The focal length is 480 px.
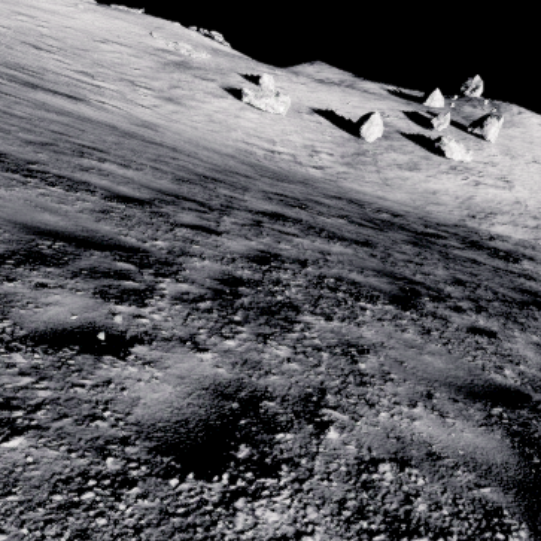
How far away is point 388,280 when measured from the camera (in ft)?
26.3

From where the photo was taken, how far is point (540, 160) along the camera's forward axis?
55.0m

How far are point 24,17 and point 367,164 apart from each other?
26400mm

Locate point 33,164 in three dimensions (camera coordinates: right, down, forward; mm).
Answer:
(-3395, -1490, 6694)

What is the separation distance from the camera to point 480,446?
11.3 ft

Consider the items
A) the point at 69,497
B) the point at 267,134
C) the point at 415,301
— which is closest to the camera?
the point at 69,497

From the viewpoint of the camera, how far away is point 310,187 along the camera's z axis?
2154 cm

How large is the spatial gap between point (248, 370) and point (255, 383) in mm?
161

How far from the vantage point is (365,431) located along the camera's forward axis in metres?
3.00

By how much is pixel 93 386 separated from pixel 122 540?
95cm

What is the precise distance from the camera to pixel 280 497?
2092 mm

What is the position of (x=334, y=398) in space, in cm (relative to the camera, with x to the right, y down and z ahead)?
(43, 89, 327)

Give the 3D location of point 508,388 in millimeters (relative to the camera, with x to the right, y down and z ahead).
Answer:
(2356, 1211, 4990)

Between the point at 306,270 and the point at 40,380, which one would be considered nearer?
the point at 40,380

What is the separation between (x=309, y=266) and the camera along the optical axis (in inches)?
275

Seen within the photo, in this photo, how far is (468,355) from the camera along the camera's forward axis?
558cm

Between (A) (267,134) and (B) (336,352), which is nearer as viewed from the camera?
(B) (336,352)

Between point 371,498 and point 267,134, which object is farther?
point 267,134

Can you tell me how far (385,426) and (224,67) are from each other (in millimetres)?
47506

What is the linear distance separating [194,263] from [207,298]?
0.98 meters

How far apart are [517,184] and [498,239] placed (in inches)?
787

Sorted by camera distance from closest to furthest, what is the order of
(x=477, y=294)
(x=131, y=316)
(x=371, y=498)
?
1. (x=371, y=498)
2. (x=131, y=316)
3. (x=477, y=294)

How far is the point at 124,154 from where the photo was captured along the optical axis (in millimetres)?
11044
